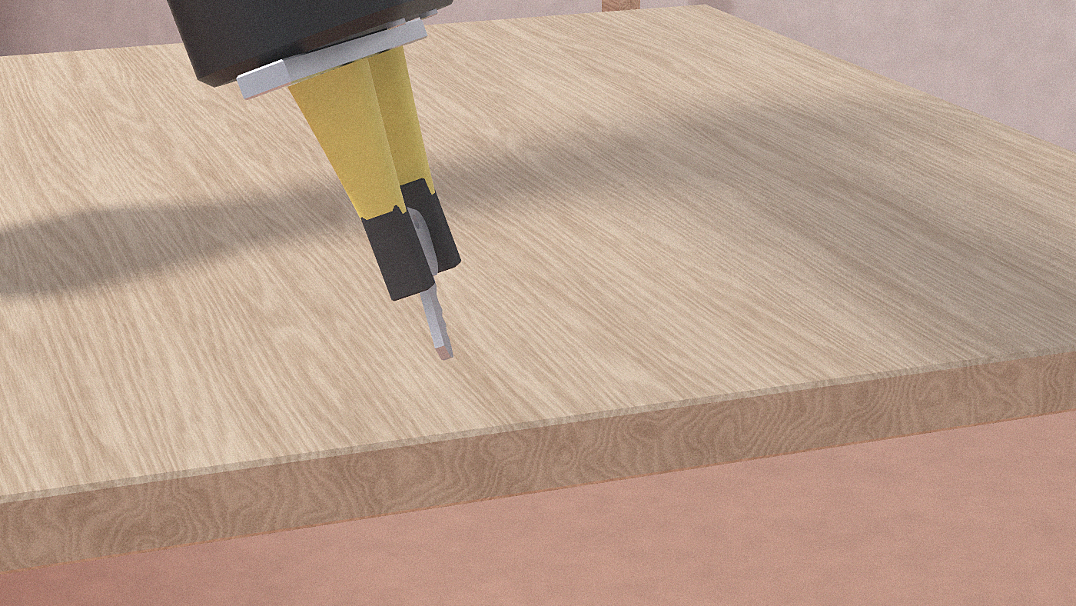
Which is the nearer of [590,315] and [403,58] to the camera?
[403,58]

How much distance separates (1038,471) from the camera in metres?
2.757

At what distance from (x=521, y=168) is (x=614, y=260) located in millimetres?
175

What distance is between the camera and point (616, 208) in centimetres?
102.7

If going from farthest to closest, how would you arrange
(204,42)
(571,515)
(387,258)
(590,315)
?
1. (571,515)
2. (590,315)
3. (387,258)
4. (204,42)

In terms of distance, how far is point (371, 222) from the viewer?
0.521 m

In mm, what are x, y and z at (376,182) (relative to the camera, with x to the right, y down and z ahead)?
(-41, -30, 517)

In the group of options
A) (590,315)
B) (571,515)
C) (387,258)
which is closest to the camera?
(387,258)

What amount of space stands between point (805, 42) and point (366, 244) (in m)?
3.239

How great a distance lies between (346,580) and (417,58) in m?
1.198

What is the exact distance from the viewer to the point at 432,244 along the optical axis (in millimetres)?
549

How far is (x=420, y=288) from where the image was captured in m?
0.522

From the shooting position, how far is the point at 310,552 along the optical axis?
2.537 m

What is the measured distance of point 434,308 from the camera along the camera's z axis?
1.755 feet

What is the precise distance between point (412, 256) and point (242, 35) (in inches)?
2.91

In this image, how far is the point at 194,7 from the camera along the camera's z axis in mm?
488

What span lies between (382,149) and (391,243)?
0.079 feet

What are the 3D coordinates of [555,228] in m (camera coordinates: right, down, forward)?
(0.008, -0.036, 0.994)

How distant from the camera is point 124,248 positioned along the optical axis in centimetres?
96.7

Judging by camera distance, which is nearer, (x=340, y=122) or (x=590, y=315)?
(x=340, y=122)

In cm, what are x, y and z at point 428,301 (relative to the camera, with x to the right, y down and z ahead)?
(-2.9, -0.1, 53.5)

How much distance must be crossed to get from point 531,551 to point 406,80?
6.623 feet

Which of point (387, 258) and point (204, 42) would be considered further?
point (387, 258)
